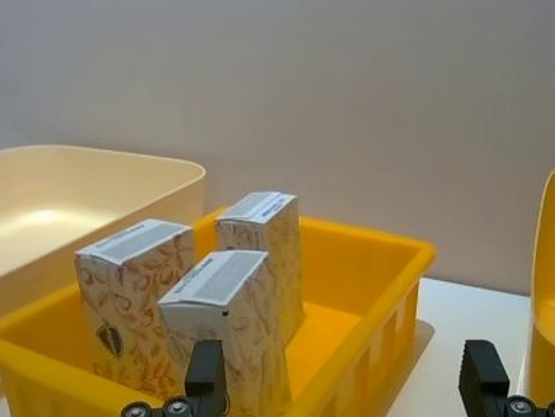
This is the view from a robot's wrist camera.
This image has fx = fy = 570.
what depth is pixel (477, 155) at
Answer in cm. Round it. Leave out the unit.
47
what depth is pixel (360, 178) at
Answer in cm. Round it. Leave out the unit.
52
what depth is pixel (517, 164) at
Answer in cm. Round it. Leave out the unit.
45
